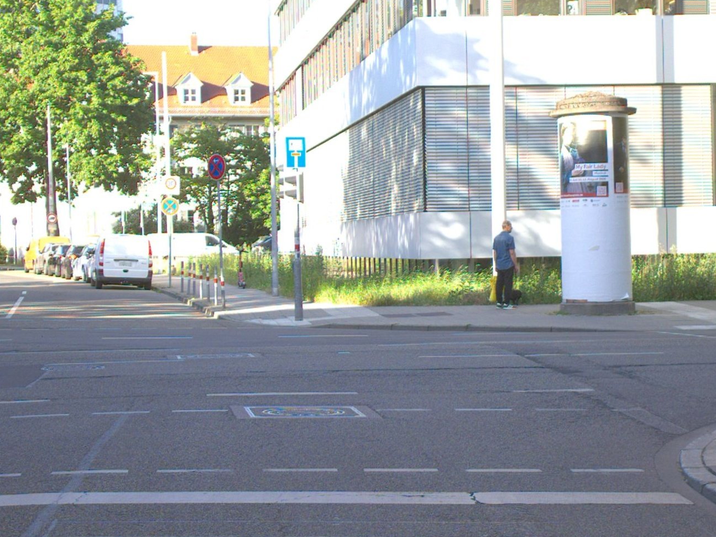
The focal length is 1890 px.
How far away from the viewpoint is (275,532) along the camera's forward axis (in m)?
10.2

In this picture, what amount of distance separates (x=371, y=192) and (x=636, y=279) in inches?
1036

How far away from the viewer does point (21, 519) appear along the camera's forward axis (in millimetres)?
10733

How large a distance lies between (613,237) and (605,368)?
14303mm

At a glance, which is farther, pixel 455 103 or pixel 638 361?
pixel 455 103

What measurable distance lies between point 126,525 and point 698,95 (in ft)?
128

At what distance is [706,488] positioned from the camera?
40.5 ft

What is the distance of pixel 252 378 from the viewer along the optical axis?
2071 cm

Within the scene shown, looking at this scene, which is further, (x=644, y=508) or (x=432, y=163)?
(x=432, y=163)

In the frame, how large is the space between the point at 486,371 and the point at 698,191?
89.1ft

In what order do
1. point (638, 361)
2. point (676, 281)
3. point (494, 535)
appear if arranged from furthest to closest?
point (676, 281)
point (638, 361)
point (494, 535)

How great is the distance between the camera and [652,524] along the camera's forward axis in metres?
10.7

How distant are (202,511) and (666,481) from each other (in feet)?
11.0

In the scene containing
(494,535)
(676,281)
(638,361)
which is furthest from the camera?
(676,281)

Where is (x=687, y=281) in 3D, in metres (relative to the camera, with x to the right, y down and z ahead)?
(7.01, 0.27, 40.28)

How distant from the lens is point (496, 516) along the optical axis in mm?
10877

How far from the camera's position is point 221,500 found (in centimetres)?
1142

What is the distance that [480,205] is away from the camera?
47156 mm

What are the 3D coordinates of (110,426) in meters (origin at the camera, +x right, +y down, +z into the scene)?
(-2.03, 1.29, 15.57)

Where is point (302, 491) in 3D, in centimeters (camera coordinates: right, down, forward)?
(-34, 138, 1182)

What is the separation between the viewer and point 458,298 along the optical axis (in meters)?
40.6

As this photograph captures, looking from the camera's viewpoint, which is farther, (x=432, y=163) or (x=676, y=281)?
(x=432, y=163)

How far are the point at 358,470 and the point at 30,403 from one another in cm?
597
